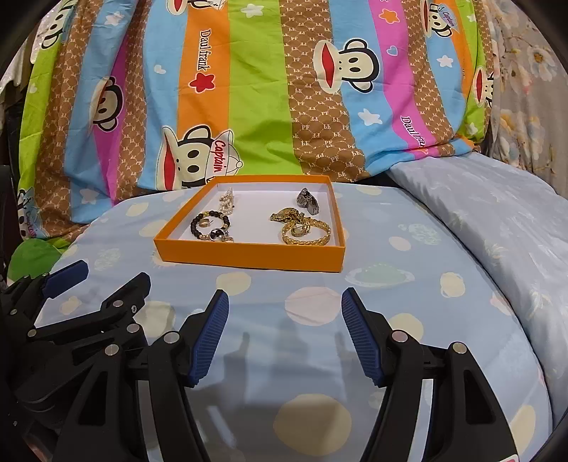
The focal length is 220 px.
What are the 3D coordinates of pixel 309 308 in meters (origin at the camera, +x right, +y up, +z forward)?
(0.021, -0.059, 0.180)

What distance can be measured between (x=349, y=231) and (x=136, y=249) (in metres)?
0.291

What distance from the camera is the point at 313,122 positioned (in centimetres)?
45.3

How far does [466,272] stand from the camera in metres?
0.194

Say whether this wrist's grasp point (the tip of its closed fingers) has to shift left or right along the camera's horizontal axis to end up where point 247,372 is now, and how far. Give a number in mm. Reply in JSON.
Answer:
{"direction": "left", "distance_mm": 28}

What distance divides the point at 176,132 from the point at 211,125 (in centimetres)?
8.4

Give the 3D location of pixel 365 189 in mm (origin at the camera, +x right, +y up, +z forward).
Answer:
(149, 93, 387)

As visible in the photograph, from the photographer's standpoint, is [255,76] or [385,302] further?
[255,76]

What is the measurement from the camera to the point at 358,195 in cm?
36.5

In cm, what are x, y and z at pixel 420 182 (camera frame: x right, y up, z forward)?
(24.1, 10.1, 33.1)

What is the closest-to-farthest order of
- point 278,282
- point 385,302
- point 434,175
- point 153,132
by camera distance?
point 385,302
point 278,282
point 434,175
point 153,132

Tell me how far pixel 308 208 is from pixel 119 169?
1.796 feet

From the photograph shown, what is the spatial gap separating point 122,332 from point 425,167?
523 mm

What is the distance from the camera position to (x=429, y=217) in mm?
298

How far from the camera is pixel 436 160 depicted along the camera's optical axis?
1.391 ft

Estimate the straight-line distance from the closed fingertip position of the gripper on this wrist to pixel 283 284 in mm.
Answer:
76

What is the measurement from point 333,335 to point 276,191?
281 mm

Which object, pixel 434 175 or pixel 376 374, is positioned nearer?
pixel 376 374

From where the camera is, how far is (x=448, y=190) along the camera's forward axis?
0.982 ft

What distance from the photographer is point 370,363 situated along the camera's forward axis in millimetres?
68

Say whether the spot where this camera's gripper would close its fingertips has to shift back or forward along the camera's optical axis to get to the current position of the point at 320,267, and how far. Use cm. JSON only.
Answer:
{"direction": "forward", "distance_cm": 8.3}

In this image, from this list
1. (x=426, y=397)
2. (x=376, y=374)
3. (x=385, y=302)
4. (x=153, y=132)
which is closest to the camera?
(x=376, y=374)

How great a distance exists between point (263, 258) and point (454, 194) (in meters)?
0.330

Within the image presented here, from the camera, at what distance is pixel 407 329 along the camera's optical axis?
0.152 meters

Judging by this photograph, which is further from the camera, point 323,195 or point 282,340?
point 323,195

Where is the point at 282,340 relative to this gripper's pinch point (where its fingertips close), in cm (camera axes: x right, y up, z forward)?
(-0.4, -4.1, 2.7)

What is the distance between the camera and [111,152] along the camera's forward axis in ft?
1.530
